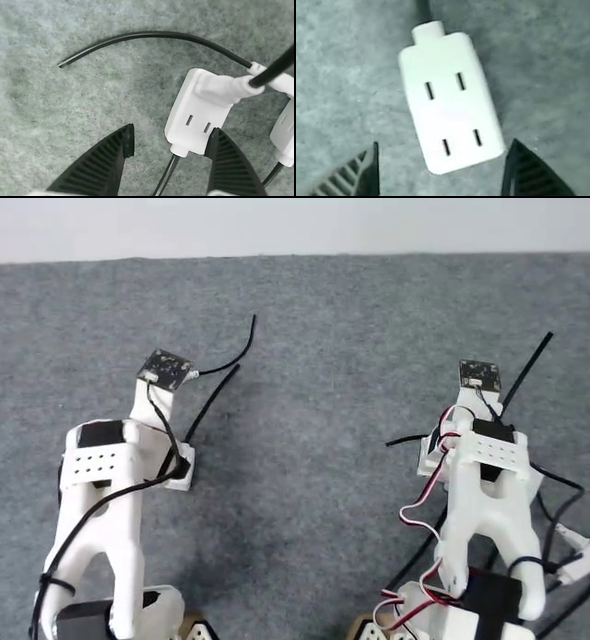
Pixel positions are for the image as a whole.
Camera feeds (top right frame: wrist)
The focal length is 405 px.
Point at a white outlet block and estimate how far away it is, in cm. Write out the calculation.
Pixel: (451, 102)
Edge pixels: (426, 24), (469, 166)
Apparent size = √((469 - 426)² + (166 - 24)²) = 148 px
Actual size ≈ 5.4 cm
Depth = focal length · actual size / apparent size = 405 · 5.4 / 148 = 14.8 cm
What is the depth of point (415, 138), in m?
0.175
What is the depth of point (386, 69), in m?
0.172
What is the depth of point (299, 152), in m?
0.182
